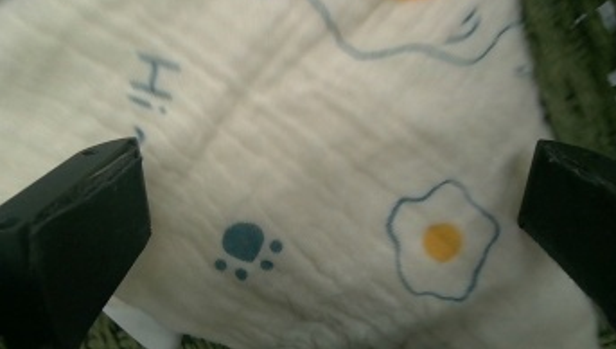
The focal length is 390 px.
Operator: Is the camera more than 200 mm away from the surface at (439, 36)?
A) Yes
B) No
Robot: B)
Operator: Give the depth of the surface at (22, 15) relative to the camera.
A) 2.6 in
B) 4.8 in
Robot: B)
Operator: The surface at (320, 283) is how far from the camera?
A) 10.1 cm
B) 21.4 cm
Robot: A)
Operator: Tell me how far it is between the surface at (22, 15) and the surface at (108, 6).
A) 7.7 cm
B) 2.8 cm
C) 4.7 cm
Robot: B)
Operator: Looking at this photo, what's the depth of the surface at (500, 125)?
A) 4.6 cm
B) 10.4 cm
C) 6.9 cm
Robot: B)
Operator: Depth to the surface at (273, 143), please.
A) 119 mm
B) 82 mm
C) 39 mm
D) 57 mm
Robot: A)
